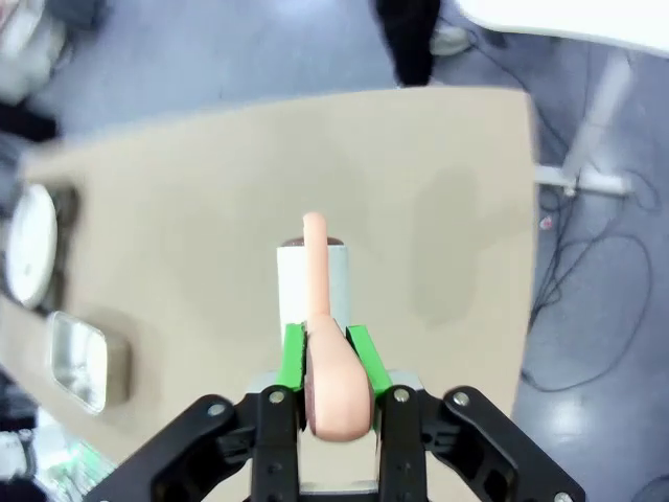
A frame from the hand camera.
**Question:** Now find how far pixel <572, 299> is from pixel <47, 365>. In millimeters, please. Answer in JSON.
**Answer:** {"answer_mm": 1434}

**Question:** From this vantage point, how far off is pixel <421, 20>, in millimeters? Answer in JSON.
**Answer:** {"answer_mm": 818}

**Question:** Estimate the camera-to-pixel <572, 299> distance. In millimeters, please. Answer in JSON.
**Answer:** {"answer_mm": 1046}

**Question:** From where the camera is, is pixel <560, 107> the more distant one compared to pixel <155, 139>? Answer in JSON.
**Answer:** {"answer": true}

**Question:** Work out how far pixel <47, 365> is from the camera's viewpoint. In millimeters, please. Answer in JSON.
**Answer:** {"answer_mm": 598}

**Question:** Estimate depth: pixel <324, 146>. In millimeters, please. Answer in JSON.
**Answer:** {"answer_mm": 439}

